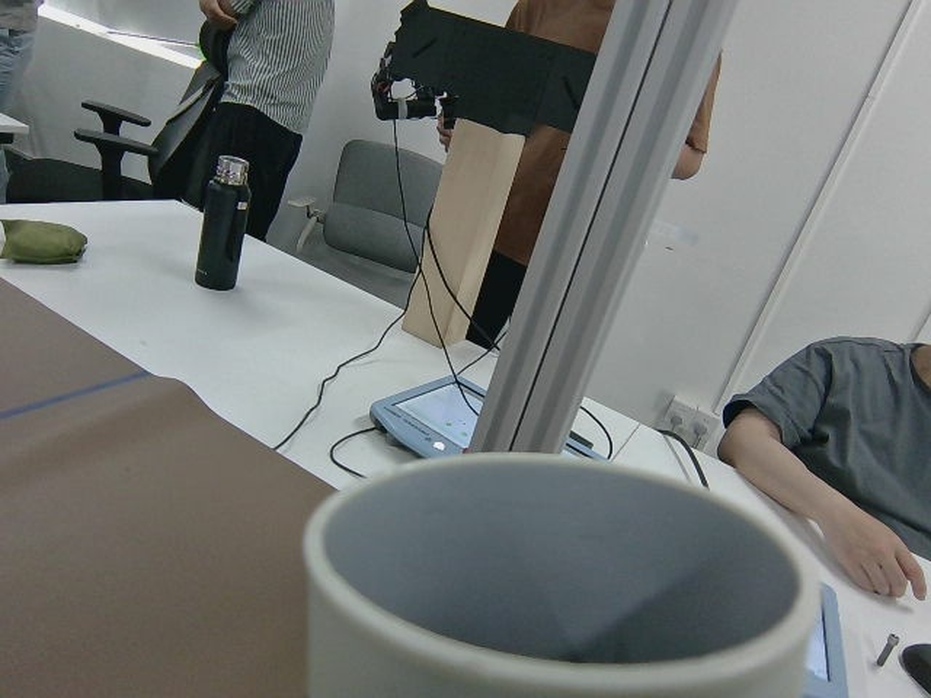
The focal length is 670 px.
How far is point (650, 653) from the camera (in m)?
0.15
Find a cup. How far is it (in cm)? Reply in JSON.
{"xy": [483, 575], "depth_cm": 15.0}
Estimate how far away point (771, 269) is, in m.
2.14
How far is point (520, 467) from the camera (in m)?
0.15
